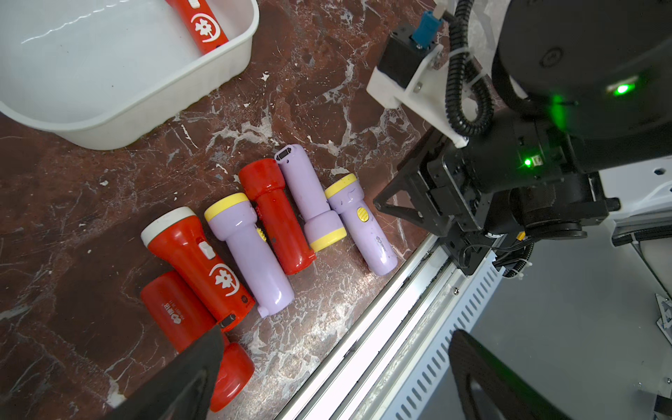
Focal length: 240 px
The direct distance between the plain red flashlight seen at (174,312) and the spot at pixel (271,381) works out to 0.122 meters.
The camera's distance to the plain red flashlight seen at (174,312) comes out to 0.205 meters.
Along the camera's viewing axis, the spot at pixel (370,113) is 0.367 meters out.
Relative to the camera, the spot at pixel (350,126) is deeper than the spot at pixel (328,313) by 0.067 meters.
